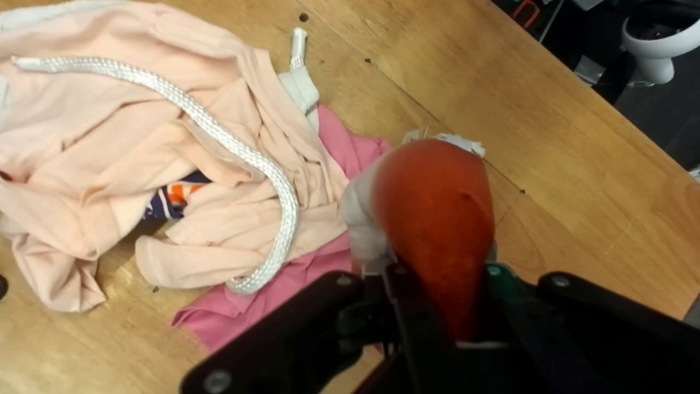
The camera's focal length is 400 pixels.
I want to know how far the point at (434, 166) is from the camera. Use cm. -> 13.5 cm.
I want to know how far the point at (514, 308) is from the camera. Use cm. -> 10.1 cm.
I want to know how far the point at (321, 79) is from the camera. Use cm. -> 40.2 cm.
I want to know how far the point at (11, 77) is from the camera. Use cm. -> 36.0 cm.
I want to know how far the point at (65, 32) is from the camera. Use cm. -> 34.6 cm.
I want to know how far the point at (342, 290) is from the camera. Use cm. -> 11.6 cm.
